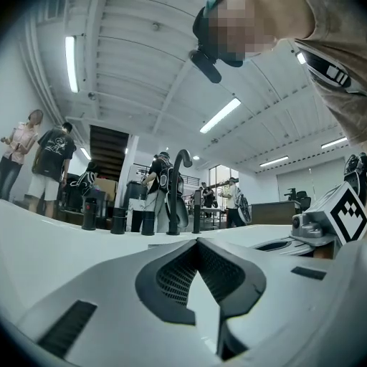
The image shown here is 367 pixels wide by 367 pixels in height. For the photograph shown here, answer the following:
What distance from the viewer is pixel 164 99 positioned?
2.06m

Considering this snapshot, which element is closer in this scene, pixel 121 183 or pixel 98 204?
pixel 98 204

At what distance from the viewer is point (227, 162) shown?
4446 millimetres

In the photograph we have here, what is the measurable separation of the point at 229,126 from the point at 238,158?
2056 mm

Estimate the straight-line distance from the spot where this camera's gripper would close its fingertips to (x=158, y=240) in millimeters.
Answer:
286

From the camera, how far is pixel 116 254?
10.63 inches

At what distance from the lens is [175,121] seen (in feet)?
8.83

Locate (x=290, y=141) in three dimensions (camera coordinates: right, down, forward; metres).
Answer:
(3.477, -1.444, 2.411)

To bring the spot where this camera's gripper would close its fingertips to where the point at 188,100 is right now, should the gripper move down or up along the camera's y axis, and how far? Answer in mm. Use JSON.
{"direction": "up", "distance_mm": 1859}

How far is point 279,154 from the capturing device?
300.0 centimetres

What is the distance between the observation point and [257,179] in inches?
198.58

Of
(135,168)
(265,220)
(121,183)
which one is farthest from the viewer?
(135,168)

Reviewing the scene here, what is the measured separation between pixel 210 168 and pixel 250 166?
2.22 meters

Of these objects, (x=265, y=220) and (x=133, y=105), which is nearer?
(x=265, y=220)

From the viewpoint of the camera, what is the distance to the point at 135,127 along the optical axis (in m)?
2.79

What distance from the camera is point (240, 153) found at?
3.77m

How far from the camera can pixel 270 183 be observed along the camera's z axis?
4.46m

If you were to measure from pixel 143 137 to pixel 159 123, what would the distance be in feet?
2.60

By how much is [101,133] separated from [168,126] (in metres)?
2.12

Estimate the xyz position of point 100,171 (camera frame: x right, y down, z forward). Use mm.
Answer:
(-3187, -445, 3714)

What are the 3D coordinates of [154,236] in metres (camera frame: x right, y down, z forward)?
(-0.102, 0.181, 0.348)

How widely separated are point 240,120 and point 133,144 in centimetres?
310.2

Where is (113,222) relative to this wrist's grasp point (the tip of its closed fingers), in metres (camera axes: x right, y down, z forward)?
(-0.247, 0.069, 0.202)

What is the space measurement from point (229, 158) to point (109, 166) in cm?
477.9

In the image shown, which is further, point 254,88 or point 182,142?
point 182,142

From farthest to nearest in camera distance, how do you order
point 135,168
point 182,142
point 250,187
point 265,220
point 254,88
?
point 250,187 → point 135,168 → point 182,142 → point 254,88 → point 265,220

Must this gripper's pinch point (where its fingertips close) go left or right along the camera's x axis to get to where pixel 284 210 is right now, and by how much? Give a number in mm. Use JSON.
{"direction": "right", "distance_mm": 921}
